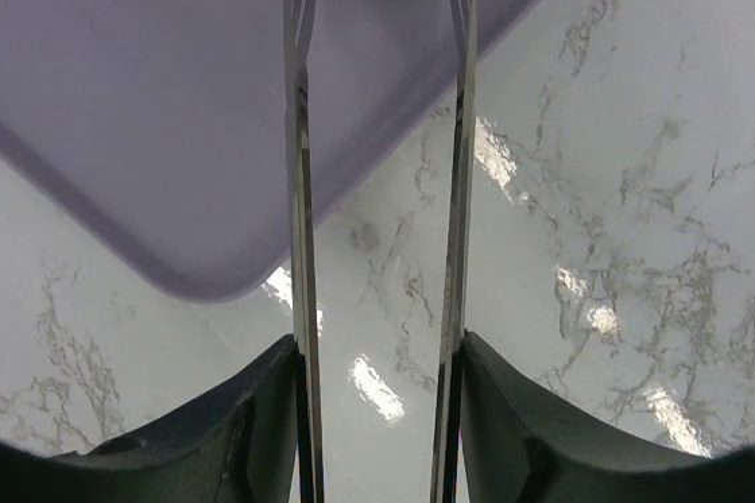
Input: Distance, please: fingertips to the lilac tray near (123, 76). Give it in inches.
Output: 5.9 in
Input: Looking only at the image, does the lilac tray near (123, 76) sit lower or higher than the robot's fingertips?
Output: higher
